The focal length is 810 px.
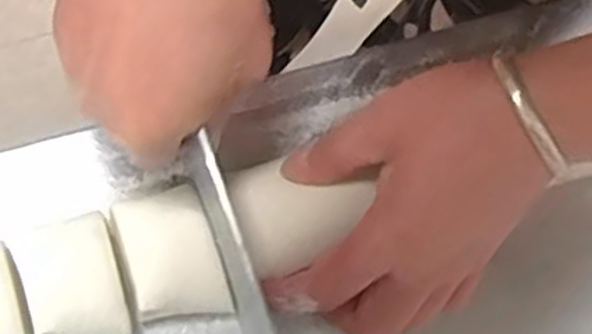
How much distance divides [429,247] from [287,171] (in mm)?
71

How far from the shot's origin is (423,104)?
0.33m

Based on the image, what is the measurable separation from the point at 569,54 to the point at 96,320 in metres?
0.21

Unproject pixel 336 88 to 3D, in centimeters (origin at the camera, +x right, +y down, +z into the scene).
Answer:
(1.9, -4.0, 41.6)

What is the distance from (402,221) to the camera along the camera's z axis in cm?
32.6

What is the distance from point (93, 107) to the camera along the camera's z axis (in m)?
0.29

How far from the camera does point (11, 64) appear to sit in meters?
1.15

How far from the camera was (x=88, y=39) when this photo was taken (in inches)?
11.37

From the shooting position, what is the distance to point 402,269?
33.6 centimetres

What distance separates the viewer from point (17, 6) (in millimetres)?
1154

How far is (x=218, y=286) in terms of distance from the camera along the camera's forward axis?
357 millimetres

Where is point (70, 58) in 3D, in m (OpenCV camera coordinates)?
(-0.085, -0.041, 0.299)

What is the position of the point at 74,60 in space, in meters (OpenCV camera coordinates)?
(-0.083, -0.040, 0.297)

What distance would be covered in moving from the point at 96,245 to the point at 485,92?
0.556ft

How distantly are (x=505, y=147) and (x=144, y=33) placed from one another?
0.469 feet

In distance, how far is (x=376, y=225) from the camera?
0.33m
